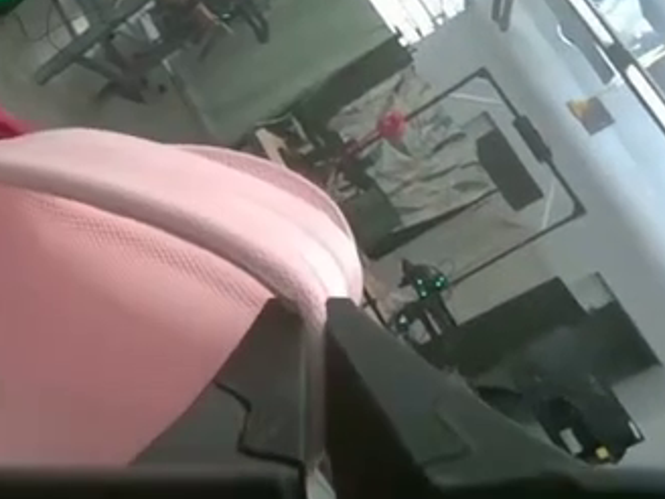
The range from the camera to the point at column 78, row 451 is 13 cm.
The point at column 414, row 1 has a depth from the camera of 400 cm.
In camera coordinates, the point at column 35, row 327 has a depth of 13 cm.
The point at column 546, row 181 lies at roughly 373 cm from the camera.
